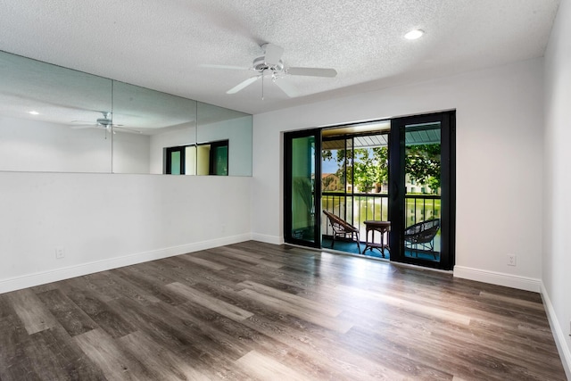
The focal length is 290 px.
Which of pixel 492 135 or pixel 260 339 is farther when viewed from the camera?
pixel 492 135

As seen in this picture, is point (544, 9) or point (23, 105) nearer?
point (544, 9)

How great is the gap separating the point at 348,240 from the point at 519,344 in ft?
13.5

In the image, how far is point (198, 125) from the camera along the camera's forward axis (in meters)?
4.88

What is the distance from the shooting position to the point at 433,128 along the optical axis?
3.80 meters

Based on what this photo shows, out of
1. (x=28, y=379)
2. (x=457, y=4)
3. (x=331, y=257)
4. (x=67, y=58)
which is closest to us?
(x=28, y=379)

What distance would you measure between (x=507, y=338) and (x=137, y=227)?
4.31 meters

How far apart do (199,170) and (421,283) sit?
12.1 feet

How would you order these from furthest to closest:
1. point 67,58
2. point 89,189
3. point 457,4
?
point 89,189, point 67,58, point 457,4

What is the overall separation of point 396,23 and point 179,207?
3848 millimetres

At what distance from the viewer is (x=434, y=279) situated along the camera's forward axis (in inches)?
136

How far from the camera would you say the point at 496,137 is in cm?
329

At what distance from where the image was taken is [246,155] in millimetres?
5738

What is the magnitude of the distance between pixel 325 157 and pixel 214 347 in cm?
517

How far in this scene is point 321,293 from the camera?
3066 millimetres

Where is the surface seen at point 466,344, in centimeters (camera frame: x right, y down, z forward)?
(130, 111, 210)

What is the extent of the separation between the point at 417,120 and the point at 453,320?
2524mm

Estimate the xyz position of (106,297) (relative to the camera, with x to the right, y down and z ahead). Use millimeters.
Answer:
(-1790, 1071, 2918)

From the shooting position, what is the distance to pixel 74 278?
11.4 feet

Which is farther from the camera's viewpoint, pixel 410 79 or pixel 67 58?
pixel 410 79

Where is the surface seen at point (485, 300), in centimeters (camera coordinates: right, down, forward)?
(197, 108, 287)

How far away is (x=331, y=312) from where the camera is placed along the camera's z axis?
2.61 metres

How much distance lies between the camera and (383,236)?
16.5 ft
